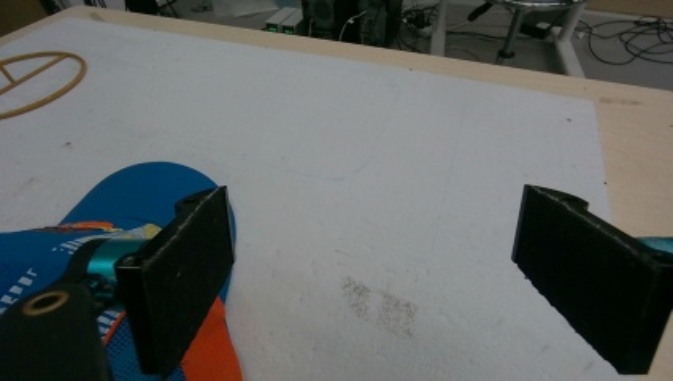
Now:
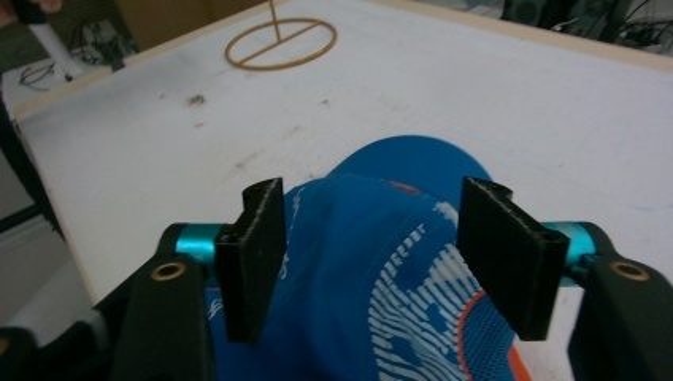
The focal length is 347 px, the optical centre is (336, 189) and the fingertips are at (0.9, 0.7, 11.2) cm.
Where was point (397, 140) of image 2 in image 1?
[133, 169]
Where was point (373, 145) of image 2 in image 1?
[110, 178]
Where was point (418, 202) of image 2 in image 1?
[49, 245]
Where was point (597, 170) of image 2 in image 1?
[310, 155]
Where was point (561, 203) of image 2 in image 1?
[278, 191]
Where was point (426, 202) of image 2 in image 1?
[57, 242]
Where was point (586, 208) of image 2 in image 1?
[297, 189]
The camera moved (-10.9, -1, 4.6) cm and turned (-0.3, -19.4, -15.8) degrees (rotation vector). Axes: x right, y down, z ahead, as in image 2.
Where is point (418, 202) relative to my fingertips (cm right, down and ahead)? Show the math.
Same point in image 1: (49, 245)
Lens distortion: small
With the camera's turn undone = (49, 245) rotated by (0.3, 19.4, 15.8) degrees = (204, 182)
Shift in x = 204 - 418 = -214 px
Pixels from centre = 204 - 336 = -132 px
Depth = (focal length * move right - pixels from centre * move ahead) / shift = (347 * (-10.9) - (-132) * 4.6) / (-214) = (-3782.3 - (-607.2)) / (-214) = -3175.1 / (-214) = 14.8 cm
Right of the camera = (x - centre x) * depth / focal length = (418 - 336) * 14.8 / 347 = 3.5 cm
Down from the camera = (y - centre y) * depth / focal length = (202 - 189) * 14.8 / 347 = 0.6 cm
From the fingertips = (right, down, depth) - fingertips = (3.5, 0.6, 14.8) - (0.9, 0.7, 11.2) = (2.6, -0.1, 3.6) cm
Would closing now pinch that exact spot? no
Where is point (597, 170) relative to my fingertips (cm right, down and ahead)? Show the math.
Same point in image 1: (310, 155)
Lens distortion: small
With the camera's turn undone = (310, 155) rotated by (0.3, 19.4, 15.8) degrees = (439, 163)
Shift in x = 439 - 597 = -158 px
Pixels from centre = 439 - 336 = 103 px
Depth = (focal length * move right - pixels from centre * move ahead) / shift = (347 * (-10.9) - 103 * 4.6) / (-158) = (-3782.3 - 473.8) / (-158) = -4256.1 / (-158) = 26.9 cm
Right of the camera ≈ 20.5 cm
Down from the camera ≈ -1.5 cm
From the fingertips = (right, down, depth) - fingertips = (20.5, -1.5, 26.9) - (0.9, 0.7, 11.2) = (19.6, -2.2, 15.7) cm
Would closing now pinch that exact spot? no
